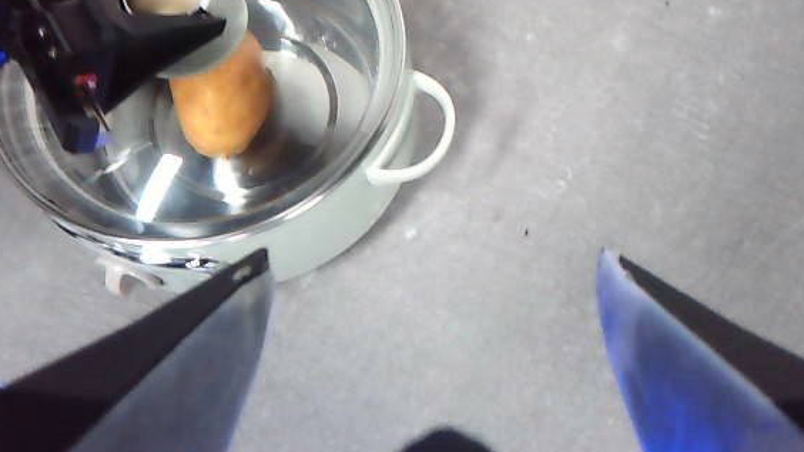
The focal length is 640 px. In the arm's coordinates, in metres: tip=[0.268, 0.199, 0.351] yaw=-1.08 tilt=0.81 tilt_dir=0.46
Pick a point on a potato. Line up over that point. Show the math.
Potato: pixel (224, 96)
Where the gripper would land: (413, 387)
Error right in the image ~ -0.124 m
Error up in the image ~ 0.159 m
Image right, in the arm's axes = (cos(yaw), sin(yaw)) = (cos(-1.08), sin(-1.08)) = (0.471, -0.882)
Image up, in the arm's axes = (-sin(yaw), cos(yaw)) = (0.882, 0.471)
Move = error right * image right + error up * image up = -0.124 * (0.471, -0.882) + 0.159 * (0.882, 0.471) = (0.082, 0.184) m
New position = tip + move = (0.268, 0.199) + (0.082, 0.184) = (0.350, 0.383) m
Distance to move = sqrt(0.082**2 + 0.184**2) = 0.201 m
Already lined up (within 0.02 m)? 0.201 >= 0.02, so no
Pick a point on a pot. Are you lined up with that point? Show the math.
Pot: pixel (325, 216)
Where the gripper would land: (413, 387)
Error right in the image ~ -0.055 m
Error up in the image ~ 0.082 m
Image right, in the arm's axes = (cos(yaw), sin(yaw)) = (cos(-1.08), sin(-1.08)) = (0.471, -0.882)
Image up, in the arm's axes = (-sin(yaw), cos(yaw)) = (0.882, 0.471)
Move = error right * image right + error up * image up = -0.055 * (0.471, -0.882) + 0.082 * (0.882, 0.471) = (0.046, 0.087) m
New position = tip + move = (0.268, 0.199) + (0.046, 0.087) = (0.314, 0.286) m
Distance to move = sqrt(0.046**2 + 0.087**2) = 0.098 m
Lined up (within 0.02 m)? 0.098 >= 0.02, so no
